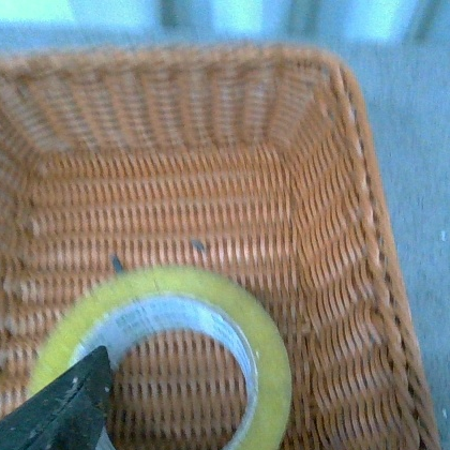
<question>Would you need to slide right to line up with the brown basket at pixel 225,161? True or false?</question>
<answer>false</answer>
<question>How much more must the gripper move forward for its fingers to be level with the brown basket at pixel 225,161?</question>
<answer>208 mm</answer>
